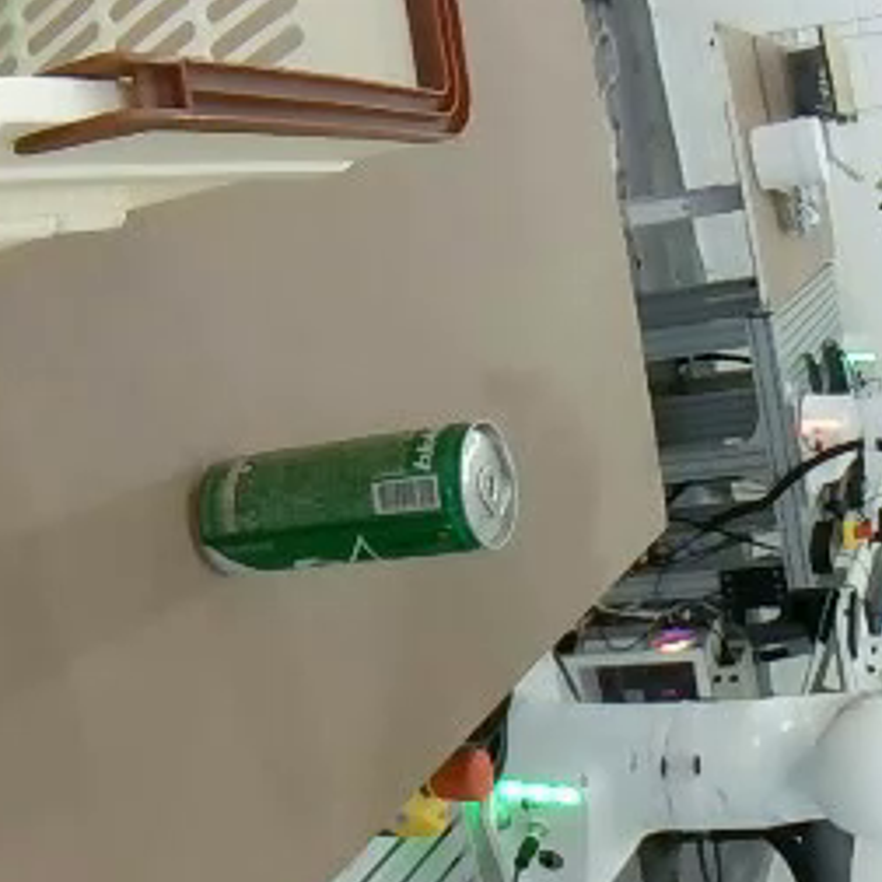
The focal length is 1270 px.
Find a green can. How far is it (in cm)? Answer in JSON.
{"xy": [439, 488], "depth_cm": 48.1}
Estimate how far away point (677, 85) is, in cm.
428.4
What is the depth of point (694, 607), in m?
2.98
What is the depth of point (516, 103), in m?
0.90
